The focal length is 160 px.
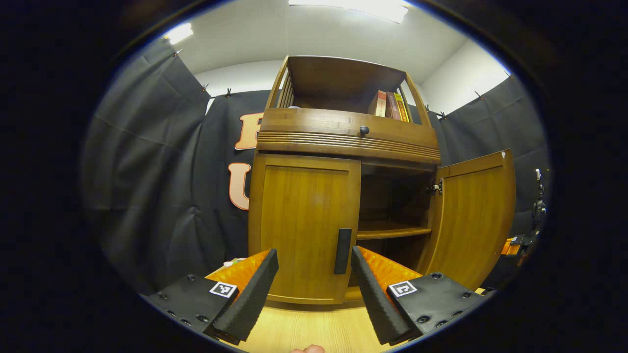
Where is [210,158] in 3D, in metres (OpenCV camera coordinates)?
(-0.710, -0.157, 0.915)

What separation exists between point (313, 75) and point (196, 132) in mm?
900

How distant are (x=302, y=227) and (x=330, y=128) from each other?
12.19 inches

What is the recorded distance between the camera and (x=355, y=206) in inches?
15.36

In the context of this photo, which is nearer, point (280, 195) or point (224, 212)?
point (280, 195)

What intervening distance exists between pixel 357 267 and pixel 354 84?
0.931 m

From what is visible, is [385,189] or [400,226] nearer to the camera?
[400,226]

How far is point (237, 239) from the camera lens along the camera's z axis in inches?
35.36

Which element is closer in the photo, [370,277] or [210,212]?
[370,277]

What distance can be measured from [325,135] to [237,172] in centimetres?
72.5

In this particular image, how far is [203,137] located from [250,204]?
903 mm

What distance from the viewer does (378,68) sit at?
1.781 ft

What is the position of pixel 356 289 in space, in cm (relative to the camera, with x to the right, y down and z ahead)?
(16.4, 47.1, 43.0)

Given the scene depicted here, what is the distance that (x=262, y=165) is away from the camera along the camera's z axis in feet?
1.293

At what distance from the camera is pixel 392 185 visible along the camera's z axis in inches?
29.20

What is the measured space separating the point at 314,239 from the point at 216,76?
94.46 inches

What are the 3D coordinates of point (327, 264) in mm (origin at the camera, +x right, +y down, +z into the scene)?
(41, 268, 367)

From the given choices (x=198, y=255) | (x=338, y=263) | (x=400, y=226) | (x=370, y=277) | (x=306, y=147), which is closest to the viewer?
(x=370, y=277)

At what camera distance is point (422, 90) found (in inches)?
62.03

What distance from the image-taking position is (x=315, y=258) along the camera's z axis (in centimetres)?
36.9

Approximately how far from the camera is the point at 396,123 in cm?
42.2

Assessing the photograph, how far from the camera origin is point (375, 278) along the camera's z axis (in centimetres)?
8.4

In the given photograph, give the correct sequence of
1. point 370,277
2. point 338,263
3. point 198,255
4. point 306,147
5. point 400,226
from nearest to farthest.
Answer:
point 370,277 < point 338,263 < point 306,147 < point 400,226 < point 198,255
